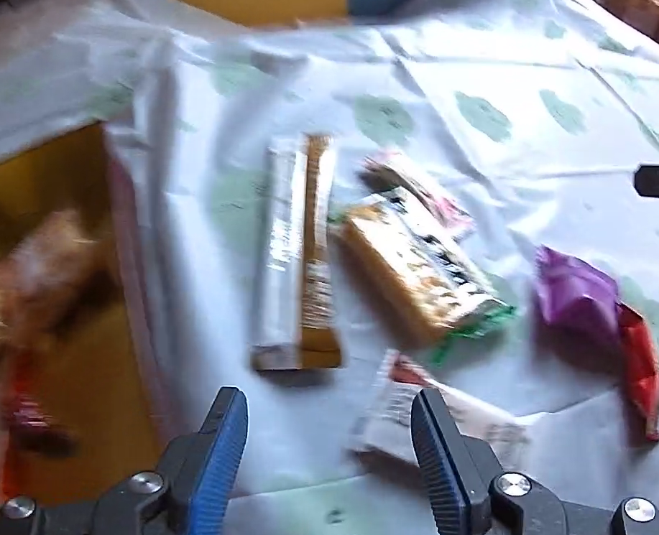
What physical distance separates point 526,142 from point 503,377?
21.2 centimetres

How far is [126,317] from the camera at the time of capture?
217mm

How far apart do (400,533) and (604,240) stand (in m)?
0.239

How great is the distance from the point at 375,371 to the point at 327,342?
28 mm

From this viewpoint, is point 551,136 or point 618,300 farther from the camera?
point 551,136

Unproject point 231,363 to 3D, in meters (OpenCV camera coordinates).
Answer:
(-0.046, 0.045, 0.202)

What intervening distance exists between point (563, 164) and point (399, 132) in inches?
5.46

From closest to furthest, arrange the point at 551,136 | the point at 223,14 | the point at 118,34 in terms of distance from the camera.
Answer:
the point at 551,136 → the point at 118,34 → the point at 223,14

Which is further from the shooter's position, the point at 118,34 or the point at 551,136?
the point at 118,34

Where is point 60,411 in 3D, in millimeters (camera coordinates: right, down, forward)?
(-136, 72, 185)

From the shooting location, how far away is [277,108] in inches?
12.73

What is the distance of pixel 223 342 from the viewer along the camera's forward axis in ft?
0.678

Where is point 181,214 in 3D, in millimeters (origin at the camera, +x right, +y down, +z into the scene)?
(-86, -31, 247)

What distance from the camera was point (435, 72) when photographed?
0.374 metres

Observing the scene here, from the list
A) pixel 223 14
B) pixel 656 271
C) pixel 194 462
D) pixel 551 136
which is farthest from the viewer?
pixel 223 14

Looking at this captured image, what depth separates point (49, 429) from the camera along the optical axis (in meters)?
0.163

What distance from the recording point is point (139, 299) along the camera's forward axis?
169 millimetres

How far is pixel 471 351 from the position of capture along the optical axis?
0.216m

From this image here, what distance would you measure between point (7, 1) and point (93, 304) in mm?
943

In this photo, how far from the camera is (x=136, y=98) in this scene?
316 millimetres

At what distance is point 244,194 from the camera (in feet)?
0.883

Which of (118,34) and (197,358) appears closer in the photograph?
(197,358)

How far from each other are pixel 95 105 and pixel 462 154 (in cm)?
31.0
